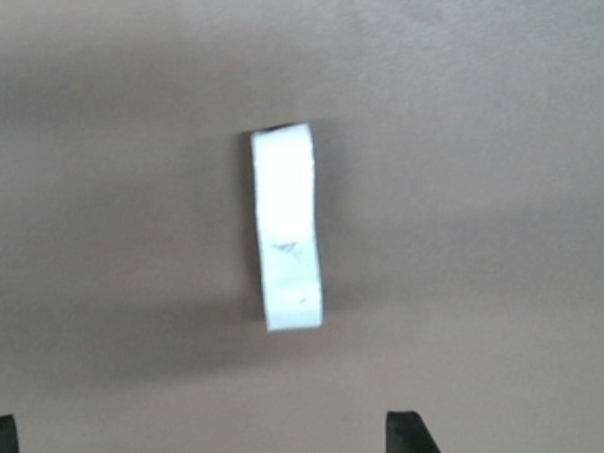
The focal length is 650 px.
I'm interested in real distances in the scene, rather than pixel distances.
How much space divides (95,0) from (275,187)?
0.085m

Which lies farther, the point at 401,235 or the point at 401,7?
the point at 401,235

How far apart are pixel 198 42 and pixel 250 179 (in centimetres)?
5.0

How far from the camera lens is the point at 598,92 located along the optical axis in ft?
0.732

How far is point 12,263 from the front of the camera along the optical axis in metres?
0.227

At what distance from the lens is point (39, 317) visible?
9.19 inches

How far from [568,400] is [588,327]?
31mm

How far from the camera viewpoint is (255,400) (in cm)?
24.9

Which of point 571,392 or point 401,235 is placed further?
point 571,392

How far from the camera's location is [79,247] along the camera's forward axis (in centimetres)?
22.7

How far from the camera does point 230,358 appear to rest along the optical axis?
0.244 meters

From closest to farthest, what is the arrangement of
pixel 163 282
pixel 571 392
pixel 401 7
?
pixel 401 7 < pixel 163 282 < pixel 571 392

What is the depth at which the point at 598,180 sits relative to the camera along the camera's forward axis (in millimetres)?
232

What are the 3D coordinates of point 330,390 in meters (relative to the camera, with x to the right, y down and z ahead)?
(0.010, 0.062, 0.250)

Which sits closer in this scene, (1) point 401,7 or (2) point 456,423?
(1) point 401,7

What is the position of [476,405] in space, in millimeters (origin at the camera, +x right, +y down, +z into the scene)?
(66, 68, 256)

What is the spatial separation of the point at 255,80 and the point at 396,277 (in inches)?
3.42

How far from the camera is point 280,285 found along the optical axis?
0.223 metres

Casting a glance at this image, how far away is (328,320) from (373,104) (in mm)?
81

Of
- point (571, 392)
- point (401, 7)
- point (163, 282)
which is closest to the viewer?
point (401, 7)

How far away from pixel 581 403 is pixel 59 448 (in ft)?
0.667

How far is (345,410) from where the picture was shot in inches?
9.97

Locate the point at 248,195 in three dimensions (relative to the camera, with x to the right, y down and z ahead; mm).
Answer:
(-19, -11, 226)
